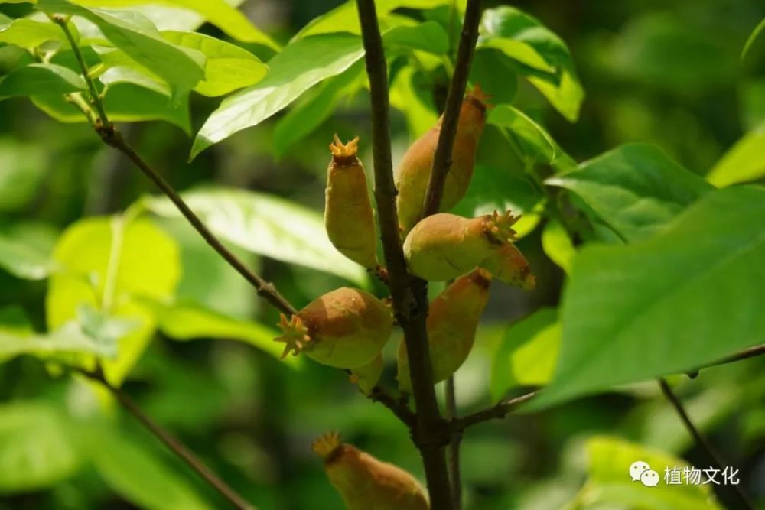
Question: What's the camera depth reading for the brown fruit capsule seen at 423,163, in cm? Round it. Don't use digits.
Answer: thirty-five centimetres

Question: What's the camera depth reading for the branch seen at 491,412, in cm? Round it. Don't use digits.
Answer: thirty-four centimetres

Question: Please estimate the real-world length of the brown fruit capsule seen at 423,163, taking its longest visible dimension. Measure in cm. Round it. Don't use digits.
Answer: three centimetres

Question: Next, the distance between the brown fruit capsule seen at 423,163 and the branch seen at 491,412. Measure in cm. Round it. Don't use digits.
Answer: six centimetres

